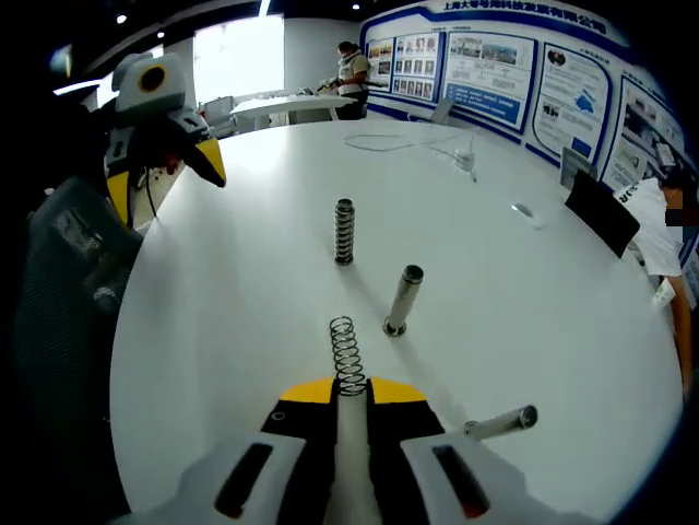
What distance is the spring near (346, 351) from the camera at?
14.6 cm
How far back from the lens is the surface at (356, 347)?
14.8 cm
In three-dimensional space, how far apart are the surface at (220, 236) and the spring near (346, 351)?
18.8 cm
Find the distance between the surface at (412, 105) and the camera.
260.2 cm
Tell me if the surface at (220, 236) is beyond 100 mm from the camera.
yes
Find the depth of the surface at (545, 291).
18.9 cm
